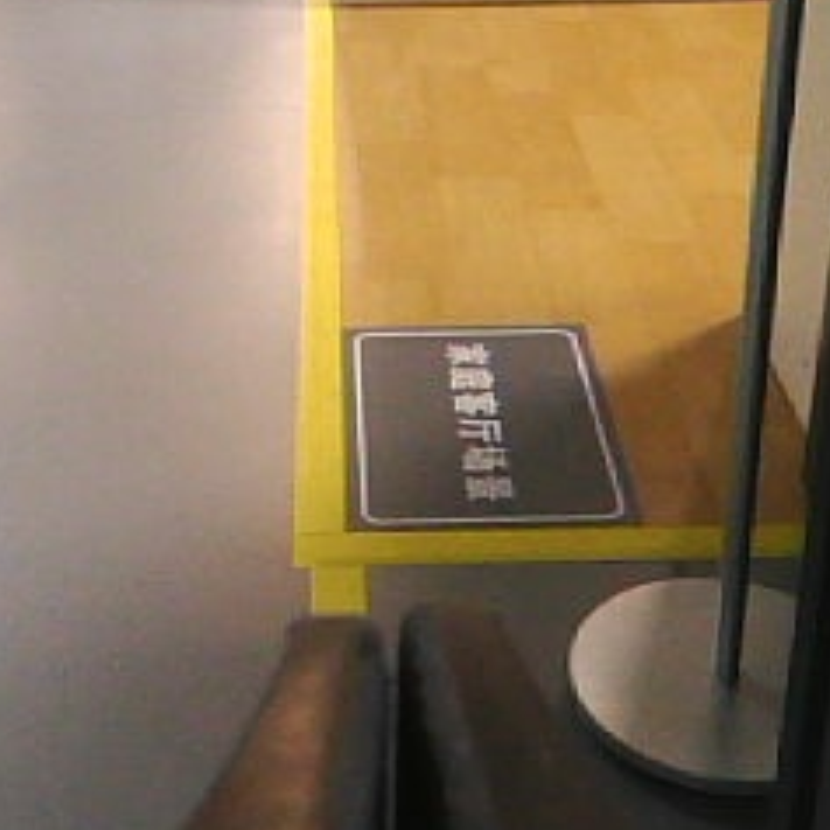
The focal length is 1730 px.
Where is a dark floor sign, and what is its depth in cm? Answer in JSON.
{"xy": [478, 429], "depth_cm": 194.3}
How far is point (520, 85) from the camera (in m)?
2.981
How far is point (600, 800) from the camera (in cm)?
9.2
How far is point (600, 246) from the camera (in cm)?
238.9
